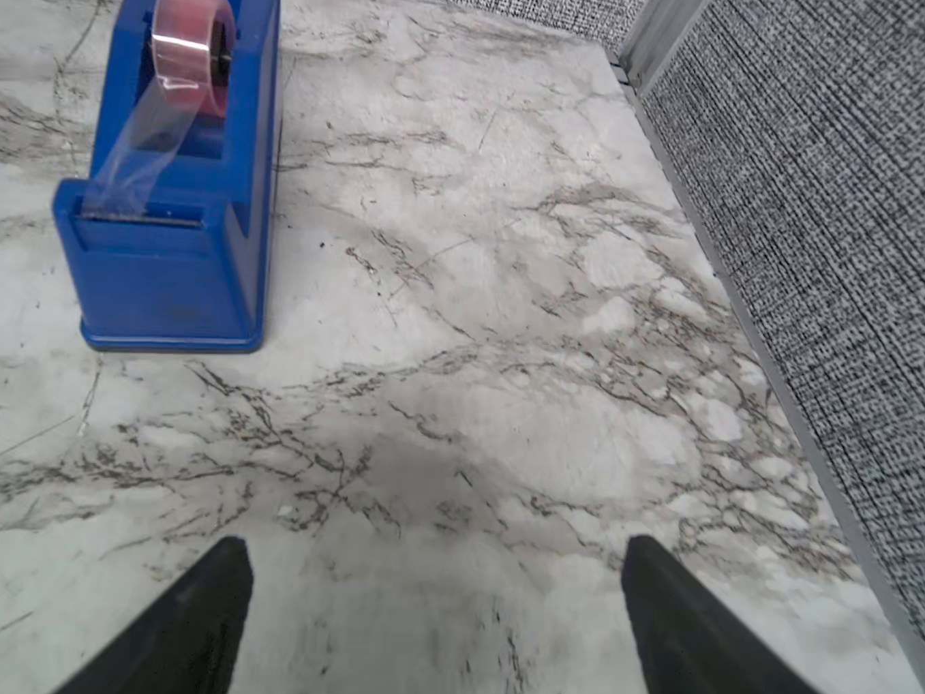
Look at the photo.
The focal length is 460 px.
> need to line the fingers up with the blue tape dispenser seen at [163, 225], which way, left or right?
left
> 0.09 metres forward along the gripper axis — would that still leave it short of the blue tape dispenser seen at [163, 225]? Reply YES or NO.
NO
